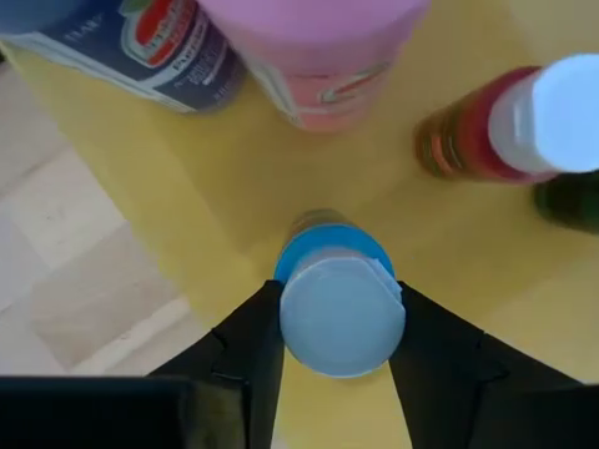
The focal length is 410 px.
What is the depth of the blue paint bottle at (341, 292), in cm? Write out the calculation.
True span ~ 2.6 cm
Edge pixels: (279, 299), (399, 286)
Apparent span = sqrt((399 - 279)**2 + (299 - 286)**2) = 121 px
Distance from the camera = focal length * true span / apparent span = 410 * 2.6 / 121 = 8.8 cm
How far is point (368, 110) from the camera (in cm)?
18.3
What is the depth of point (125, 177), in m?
0.20
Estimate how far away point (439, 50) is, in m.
0.19
